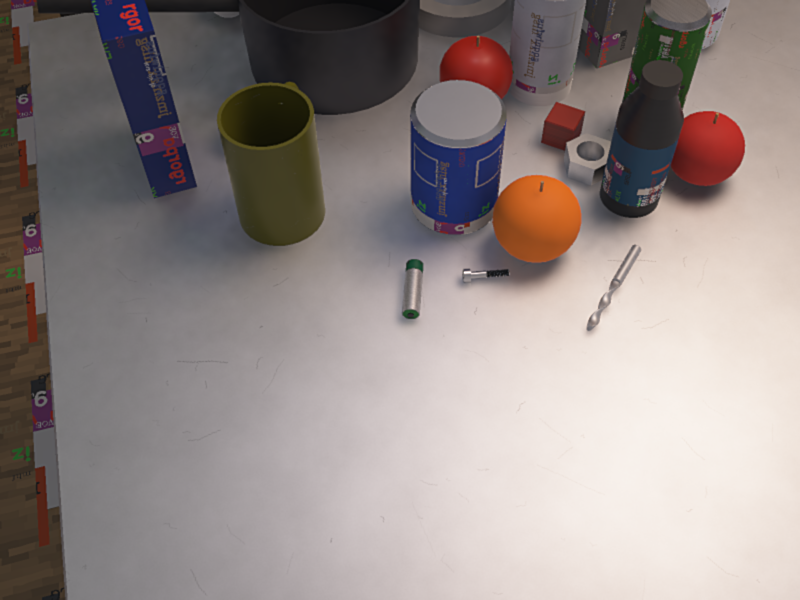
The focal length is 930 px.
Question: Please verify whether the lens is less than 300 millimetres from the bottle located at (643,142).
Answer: No

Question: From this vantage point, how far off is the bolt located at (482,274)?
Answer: ~750 millimetres

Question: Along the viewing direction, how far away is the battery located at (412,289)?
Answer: ~734 millimetres

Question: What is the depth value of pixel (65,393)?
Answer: ~699 millimetres

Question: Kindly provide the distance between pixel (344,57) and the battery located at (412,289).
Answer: ~228 millimetres

